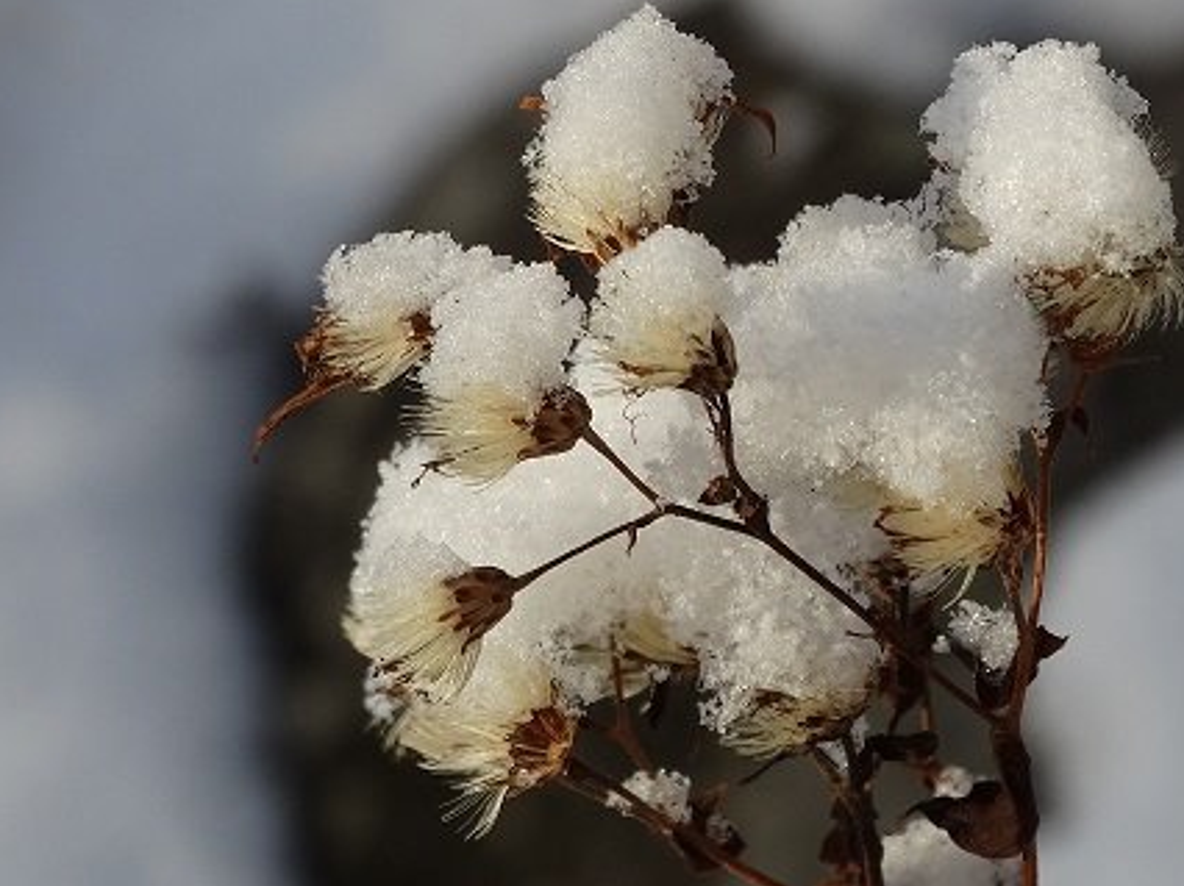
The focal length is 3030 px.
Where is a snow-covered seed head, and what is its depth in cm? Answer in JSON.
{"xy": [1060, 187], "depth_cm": 19.6}
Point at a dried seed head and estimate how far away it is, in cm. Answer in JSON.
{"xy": [376, 315], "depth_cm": 20.0}
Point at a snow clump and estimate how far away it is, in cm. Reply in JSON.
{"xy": [626, 134], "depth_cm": 19.6}
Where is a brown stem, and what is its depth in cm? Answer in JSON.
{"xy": [1015, 737], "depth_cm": 18.9}
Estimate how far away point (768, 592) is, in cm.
19.7
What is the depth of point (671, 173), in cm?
19.8
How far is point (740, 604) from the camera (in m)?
0.197
